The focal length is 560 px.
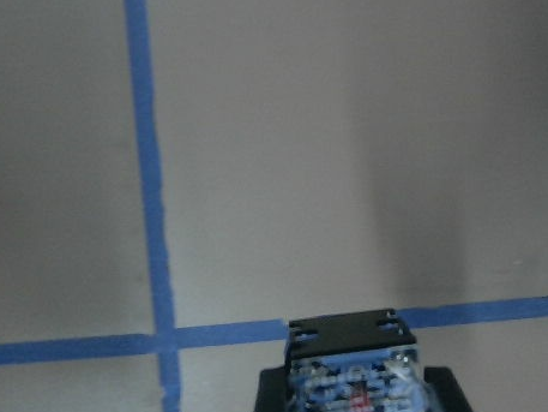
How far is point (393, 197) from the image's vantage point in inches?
10.07

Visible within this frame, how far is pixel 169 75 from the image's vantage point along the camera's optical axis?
0.257 metres

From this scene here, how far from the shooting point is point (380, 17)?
0.828 ft

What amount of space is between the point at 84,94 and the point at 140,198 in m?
0.054

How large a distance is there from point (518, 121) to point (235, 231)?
14.1 cm

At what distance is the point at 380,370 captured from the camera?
14.4 centimetres

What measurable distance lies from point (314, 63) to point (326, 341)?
14.5 centimetres

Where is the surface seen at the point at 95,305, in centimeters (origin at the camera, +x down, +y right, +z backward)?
(4.6, -8.2, -26.3)

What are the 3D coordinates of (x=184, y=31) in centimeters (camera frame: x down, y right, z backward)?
(-7.9, -4.1, -25.6)

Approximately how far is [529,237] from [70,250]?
8.40 inches

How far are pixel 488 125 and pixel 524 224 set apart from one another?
4.9 centimetres

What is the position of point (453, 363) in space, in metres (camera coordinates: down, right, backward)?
(0.074, 0.085, -0.258)

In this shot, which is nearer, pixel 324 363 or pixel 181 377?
pixel 324 363

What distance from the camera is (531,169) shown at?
0.253 m

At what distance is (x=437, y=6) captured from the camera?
0.251 meters

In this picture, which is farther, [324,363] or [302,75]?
[302,75]

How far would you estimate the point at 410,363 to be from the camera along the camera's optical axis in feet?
0.477

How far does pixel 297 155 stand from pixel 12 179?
13.0 cm

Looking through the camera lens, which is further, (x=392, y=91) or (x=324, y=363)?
(x=392, y=91)

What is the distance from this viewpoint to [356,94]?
254mm

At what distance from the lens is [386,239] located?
25.7cm
